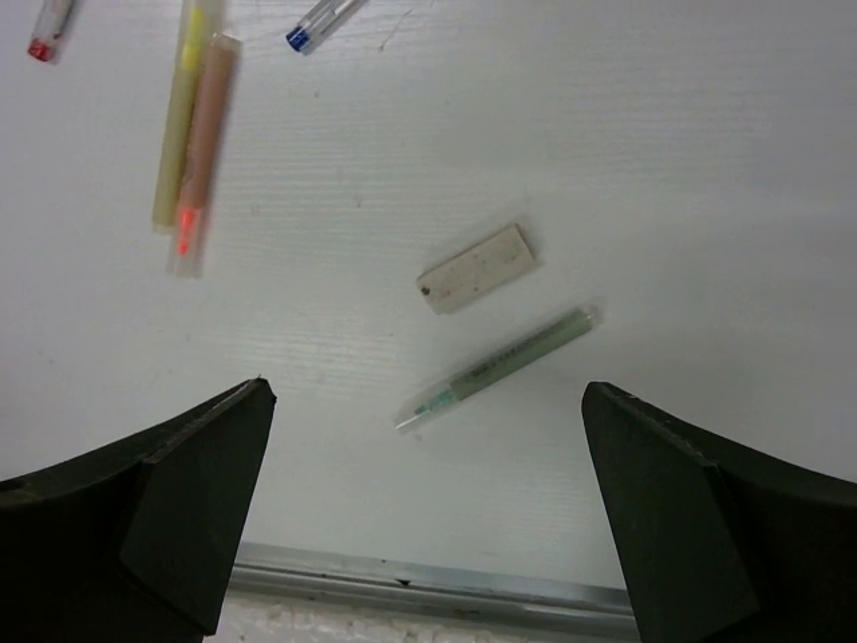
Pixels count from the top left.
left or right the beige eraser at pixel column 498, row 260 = Right.
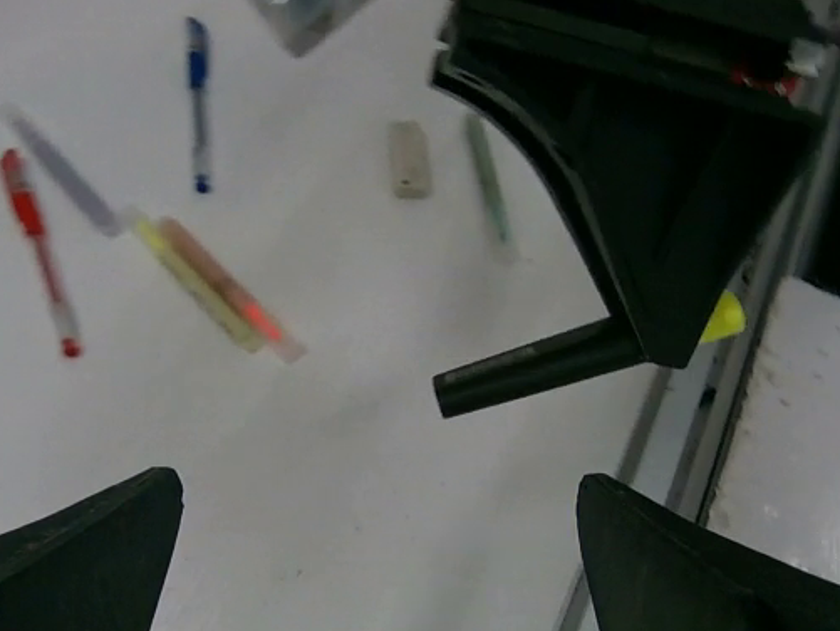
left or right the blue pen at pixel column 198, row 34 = Left.
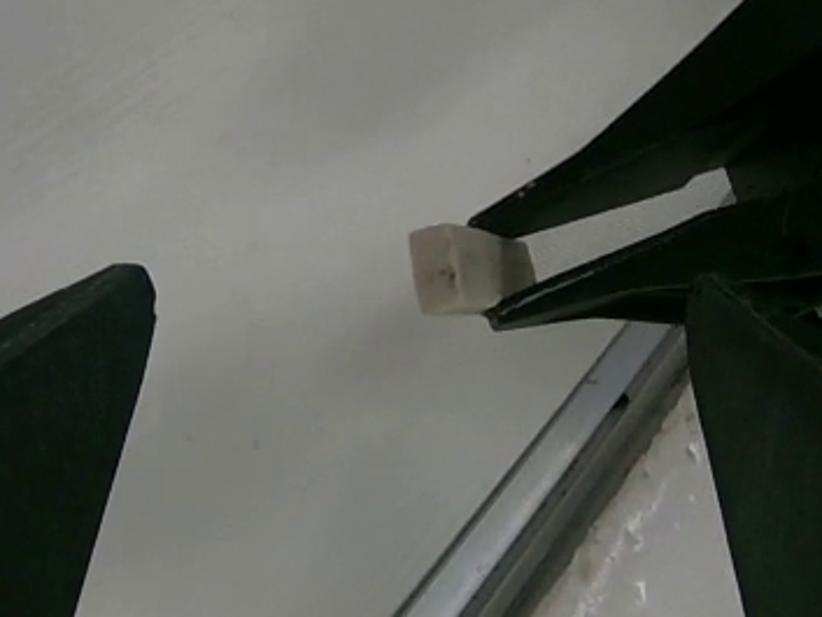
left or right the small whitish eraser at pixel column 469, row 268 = Right.
